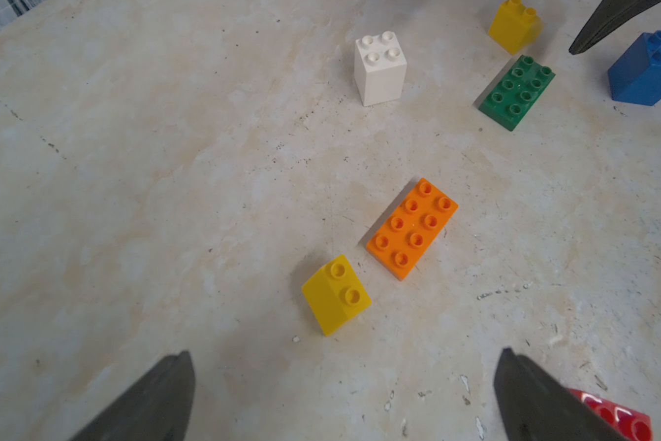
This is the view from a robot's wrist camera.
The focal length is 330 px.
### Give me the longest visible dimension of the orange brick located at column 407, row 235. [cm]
6.2 centimetres

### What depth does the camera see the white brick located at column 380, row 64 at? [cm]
23.8 centimetres

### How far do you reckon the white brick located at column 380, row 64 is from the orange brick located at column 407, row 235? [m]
0.114 metres

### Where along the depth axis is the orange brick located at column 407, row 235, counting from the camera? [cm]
21.8 centimetres

